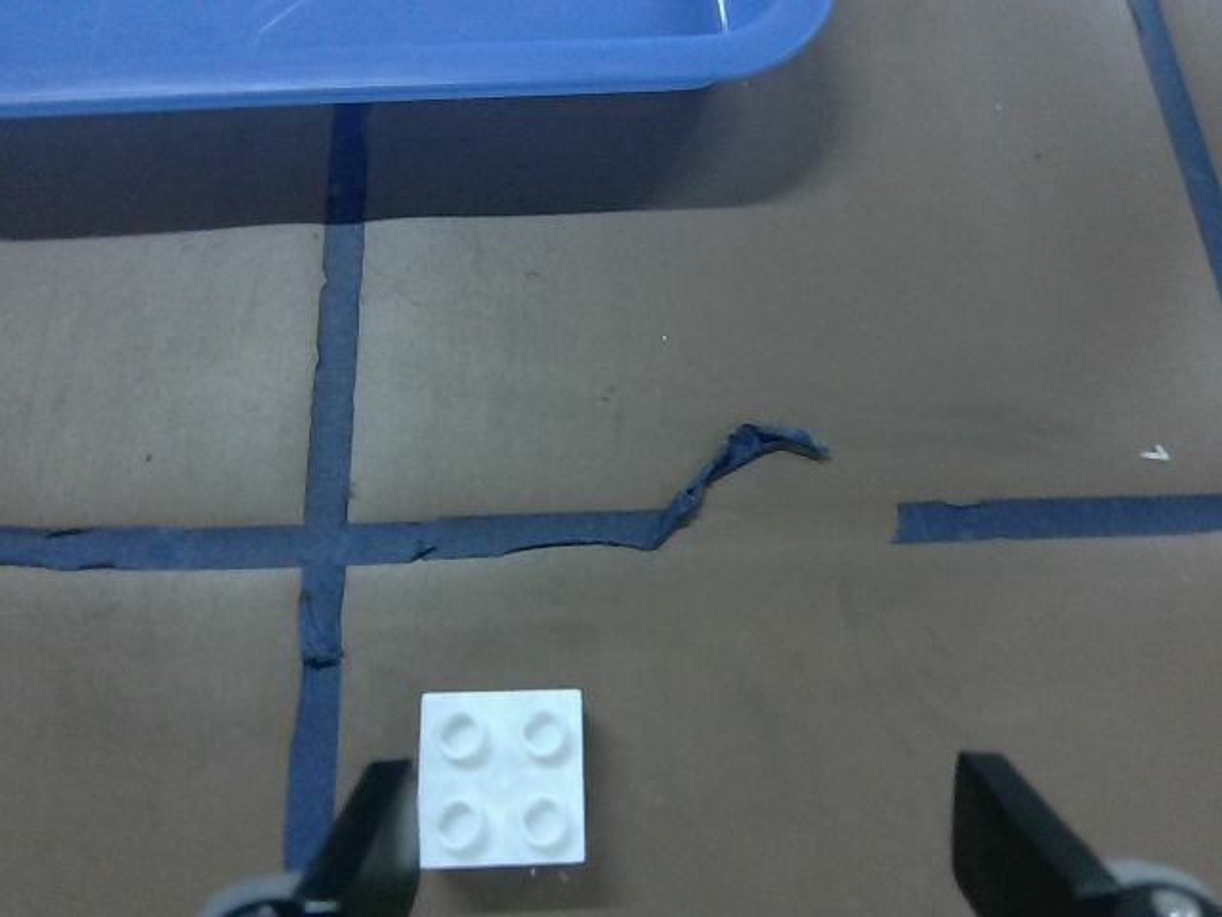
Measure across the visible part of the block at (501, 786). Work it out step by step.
Physical size ≈ 3.3 cm
Edge pixels: (501, 692), (501, 866)
Size in the image = 866 - 692 = 174 px
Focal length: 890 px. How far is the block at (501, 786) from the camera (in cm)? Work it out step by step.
Depth = focal length × physical size / size in the image = 890 × 3.3 / 174 = 16.9 cm
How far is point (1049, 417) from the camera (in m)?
0.224
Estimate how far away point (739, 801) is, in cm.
19.1
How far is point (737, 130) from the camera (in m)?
0.249
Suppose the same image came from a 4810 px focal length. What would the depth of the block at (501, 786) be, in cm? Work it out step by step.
Depth = focal length × physical size / size in the image = 4810 × 3.3 / 174 = 91.2 cm
